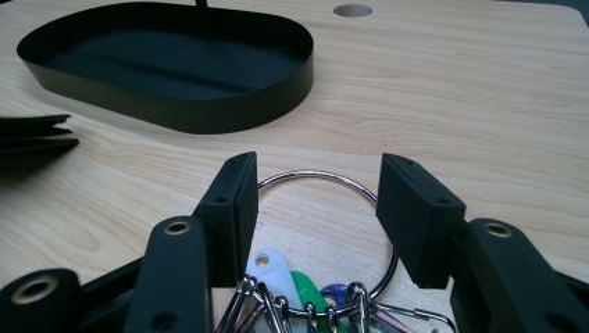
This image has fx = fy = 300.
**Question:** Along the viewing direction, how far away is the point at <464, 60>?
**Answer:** The point at <464, 60> sits about 28 cm away.

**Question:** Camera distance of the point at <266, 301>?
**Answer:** Looks like 12 cm.

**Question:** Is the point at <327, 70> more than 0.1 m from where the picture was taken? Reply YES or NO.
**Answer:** YES

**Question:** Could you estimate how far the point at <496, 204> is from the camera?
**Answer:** Depth: 16 cm.

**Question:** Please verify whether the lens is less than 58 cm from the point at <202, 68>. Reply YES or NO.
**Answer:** YES

